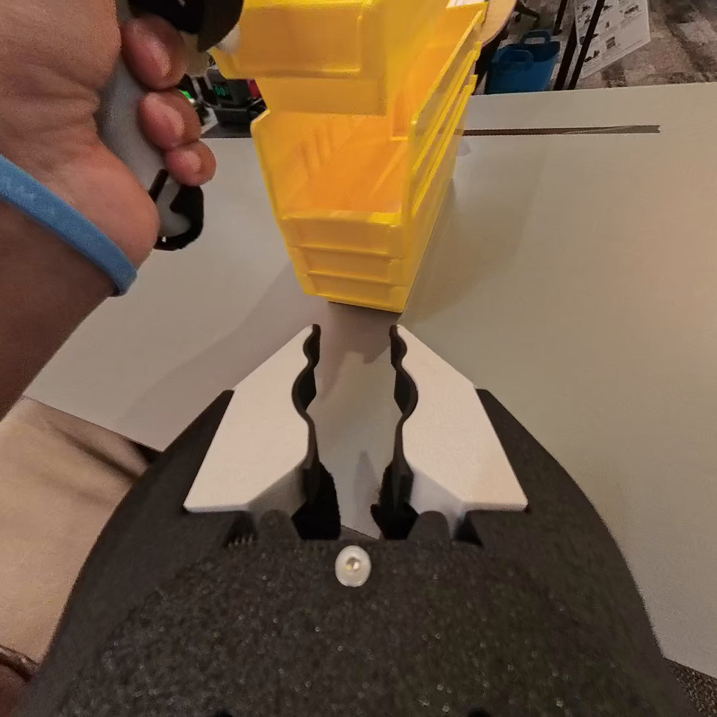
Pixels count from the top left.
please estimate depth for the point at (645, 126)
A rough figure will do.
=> 42 cm
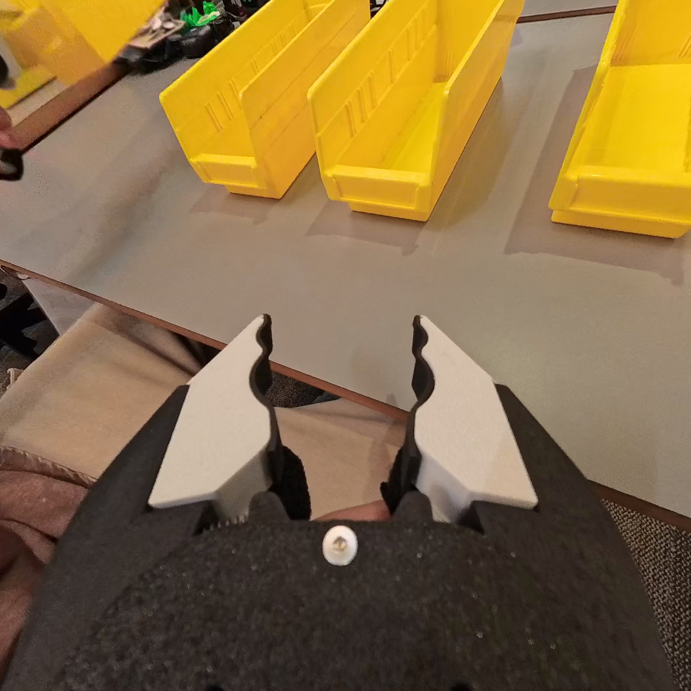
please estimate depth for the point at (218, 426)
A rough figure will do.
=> 8 cm
